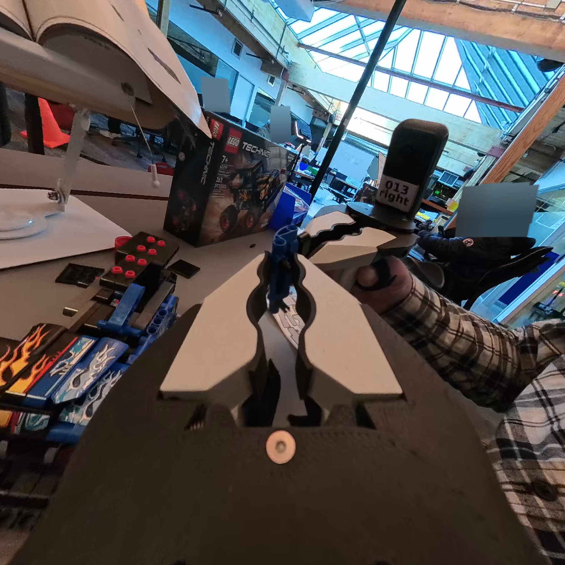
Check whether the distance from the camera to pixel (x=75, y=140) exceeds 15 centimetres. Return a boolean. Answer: true
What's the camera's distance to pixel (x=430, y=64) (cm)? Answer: 491.6 centimetres
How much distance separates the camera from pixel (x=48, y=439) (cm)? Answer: 10.5 centimetres
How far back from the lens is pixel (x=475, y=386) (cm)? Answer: 31.2 centimetres
